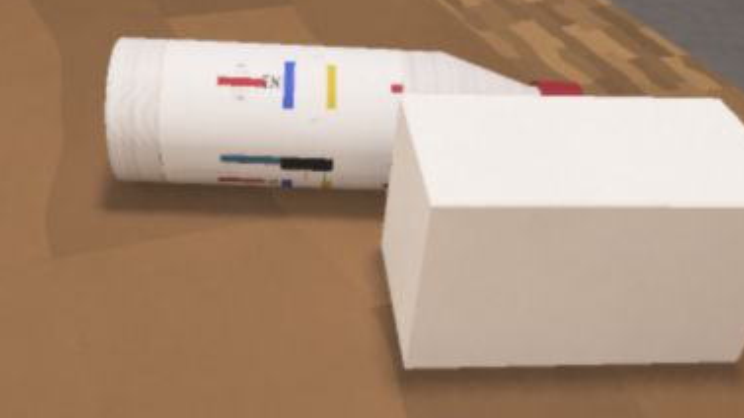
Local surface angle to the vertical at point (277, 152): 2 deg
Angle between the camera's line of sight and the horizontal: 37 deg
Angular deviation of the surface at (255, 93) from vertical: 47 deg
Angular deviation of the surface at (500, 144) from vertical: 90 deg
